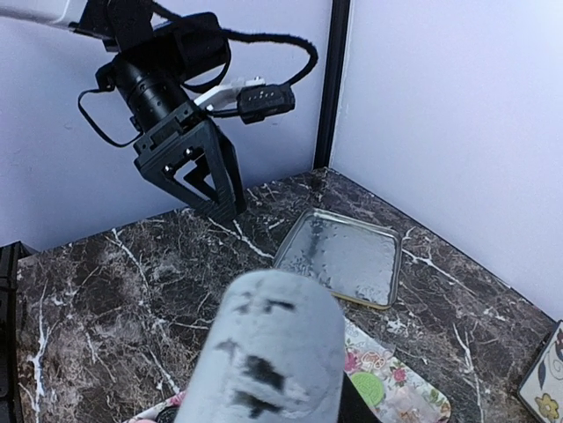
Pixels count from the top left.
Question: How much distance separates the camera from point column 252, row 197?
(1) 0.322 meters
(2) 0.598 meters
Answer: 2

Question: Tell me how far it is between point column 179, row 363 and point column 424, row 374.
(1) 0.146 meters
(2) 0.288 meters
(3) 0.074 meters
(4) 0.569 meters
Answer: 2

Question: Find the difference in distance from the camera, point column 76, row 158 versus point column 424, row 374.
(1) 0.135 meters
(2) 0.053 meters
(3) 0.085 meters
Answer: 1

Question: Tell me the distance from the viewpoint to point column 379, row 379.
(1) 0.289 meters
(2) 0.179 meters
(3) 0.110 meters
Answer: 1

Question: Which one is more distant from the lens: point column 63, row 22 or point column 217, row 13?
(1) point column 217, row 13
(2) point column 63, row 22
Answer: 1

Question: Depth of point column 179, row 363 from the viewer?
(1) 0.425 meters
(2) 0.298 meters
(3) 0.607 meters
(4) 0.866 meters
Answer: 2

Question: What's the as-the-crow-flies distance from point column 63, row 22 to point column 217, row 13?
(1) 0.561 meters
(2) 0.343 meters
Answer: 2

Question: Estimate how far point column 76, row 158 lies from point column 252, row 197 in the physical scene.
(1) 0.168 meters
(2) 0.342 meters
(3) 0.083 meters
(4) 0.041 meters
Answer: 2

